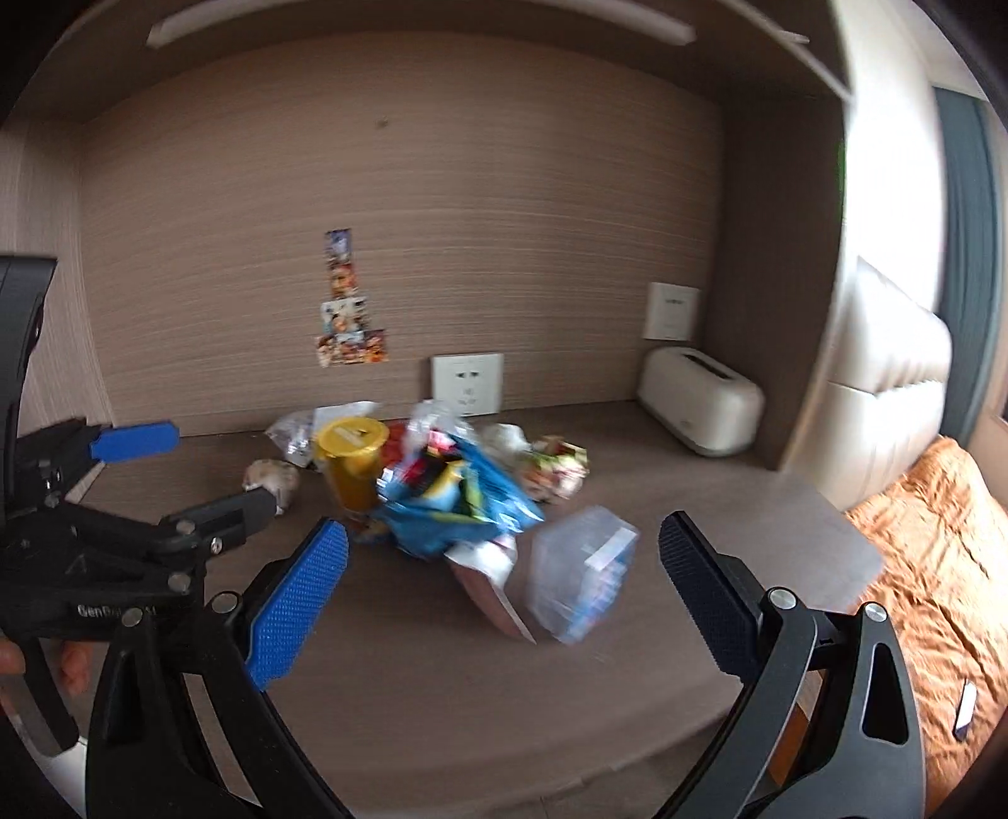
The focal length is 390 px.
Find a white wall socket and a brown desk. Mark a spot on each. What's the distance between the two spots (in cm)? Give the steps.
White wall socket: at (468, 383), depth ≈ 48.4 cm
Brown desk: at (440, 680), depth ≈ 20.3 cm
Difference across the image ≈ 20.8 cm
Depth difference = 48.4 - 20.3 = 28.1 cm
Straight-line distance = sqrt(difference across the image^2 + depth difference^2) = sqrt(20.8^2 + 28.1^2) = 35.0 cm
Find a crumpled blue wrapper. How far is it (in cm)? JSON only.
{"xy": [474, 503], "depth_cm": 25.8}
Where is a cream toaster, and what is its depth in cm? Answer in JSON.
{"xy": [700, 410], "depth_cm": 43.6}
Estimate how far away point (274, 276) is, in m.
0.36
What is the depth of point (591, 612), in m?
0.23
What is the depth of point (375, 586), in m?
0.27
